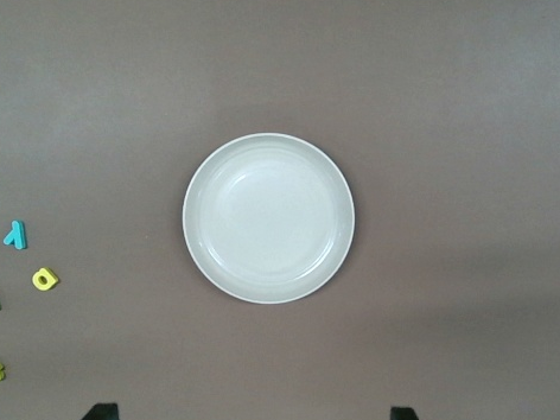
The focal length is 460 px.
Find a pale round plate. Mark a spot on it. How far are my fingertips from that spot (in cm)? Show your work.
Where the fingertips would meet: at (258, 416), depth ≈ 16.4 cm
Pale round plate: at (268, 209), depth ≈ 55.0 cm
Ahead = object depth - fingertip depth = 55.0 - 16.4 = 38.6 cm
Right of the fingertips ≈ -1.3 cm
Down from the fingertips ≈ -10.8 cm
Straight-line distance = √(ahead² + right² + down²) = √(38.6² + (-1.3)² + (-10.8)²) = 40.1 cm
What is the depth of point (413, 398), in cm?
59.5
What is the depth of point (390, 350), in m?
0.584
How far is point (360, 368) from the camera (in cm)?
58.9
